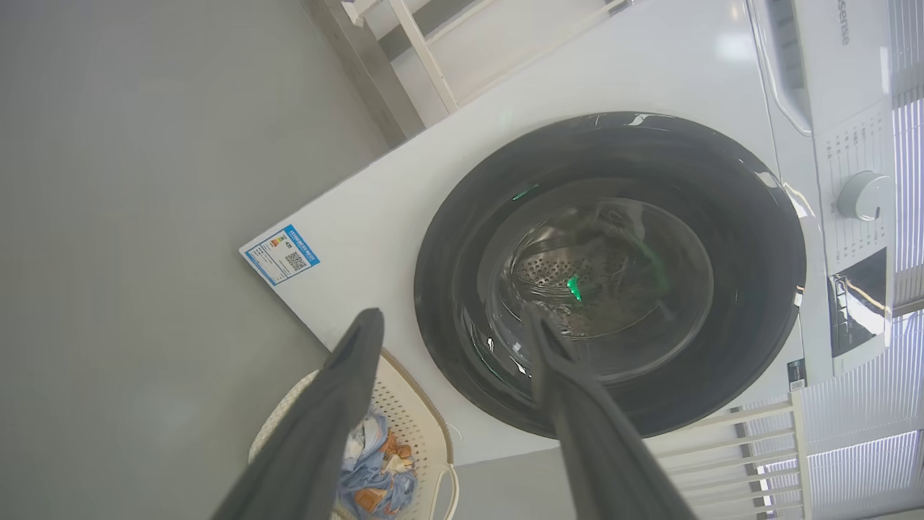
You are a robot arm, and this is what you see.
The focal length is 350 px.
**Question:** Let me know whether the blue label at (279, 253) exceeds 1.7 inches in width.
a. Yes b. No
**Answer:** a

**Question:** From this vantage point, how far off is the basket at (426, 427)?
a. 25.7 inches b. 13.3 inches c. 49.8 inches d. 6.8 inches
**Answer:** a

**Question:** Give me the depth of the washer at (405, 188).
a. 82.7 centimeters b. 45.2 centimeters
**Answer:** b

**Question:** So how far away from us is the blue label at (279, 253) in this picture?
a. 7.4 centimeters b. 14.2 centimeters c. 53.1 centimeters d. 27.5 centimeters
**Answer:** c

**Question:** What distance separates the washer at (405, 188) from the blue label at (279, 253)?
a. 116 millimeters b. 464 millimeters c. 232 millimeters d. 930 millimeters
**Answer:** c

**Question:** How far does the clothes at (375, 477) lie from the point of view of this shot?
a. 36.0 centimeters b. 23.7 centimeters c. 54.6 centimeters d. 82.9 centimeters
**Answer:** c

